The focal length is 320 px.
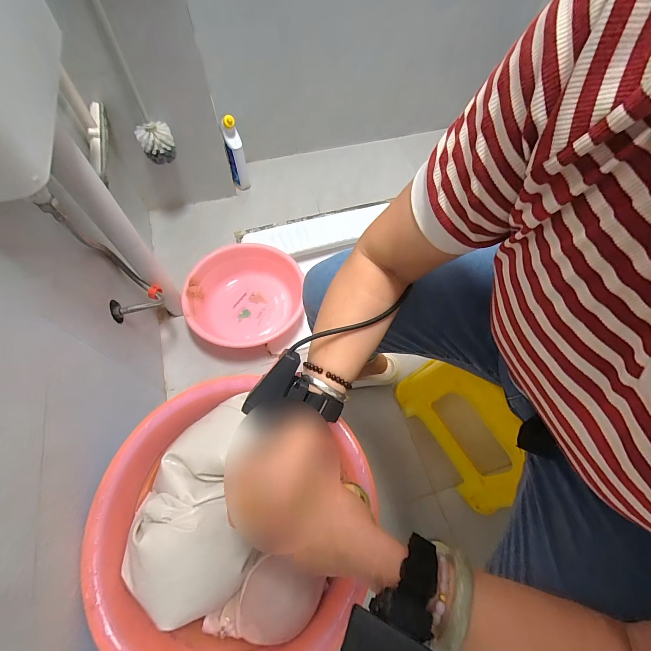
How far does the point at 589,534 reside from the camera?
29.8cm

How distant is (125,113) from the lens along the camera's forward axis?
2.487 ft

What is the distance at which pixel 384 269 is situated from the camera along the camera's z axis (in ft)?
1.017

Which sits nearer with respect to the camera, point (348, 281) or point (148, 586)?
point (348, 281)

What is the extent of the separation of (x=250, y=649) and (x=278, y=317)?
2.120 ft

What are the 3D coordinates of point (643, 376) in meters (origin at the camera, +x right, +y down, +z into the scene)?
(0.170, 0.027, 0.172)

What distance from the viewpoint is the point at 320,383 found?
0.312m

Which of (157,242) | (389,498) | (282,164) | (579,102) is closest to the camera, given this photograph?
(579,102)

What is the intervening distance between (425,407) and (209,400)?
1.464ft

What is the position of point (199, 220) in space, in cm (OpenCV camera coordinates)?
(-40.0, -33.3, 102.1)

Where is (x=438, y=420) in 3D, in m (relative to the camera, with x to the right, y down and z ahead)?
(0.235, 0.197, 0.668)

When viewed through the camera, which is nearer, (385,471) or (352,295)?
(352,295)

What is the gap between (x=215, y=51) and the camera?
0.864m

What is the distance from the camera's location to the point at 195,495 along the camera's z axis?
1.354 ft

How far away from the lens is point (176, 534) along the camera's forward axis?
37.3cm

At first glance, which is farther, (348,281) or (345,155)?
(345,155)

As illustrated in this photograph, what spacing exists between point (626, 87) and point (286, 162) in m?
1.122

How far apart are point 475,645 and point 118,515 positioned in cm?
41.7

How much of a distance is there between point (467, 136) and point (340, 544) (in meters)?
0.321

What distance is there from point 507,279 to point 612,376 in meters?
0.084

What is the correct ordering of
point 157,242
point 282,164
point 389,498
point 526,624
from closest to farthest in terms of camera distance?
point 526,624 < point 389,498 < point 157,242 < point 282,164

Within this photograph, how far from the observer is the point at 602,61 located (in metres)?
0.139

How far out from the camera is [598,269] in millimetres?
173
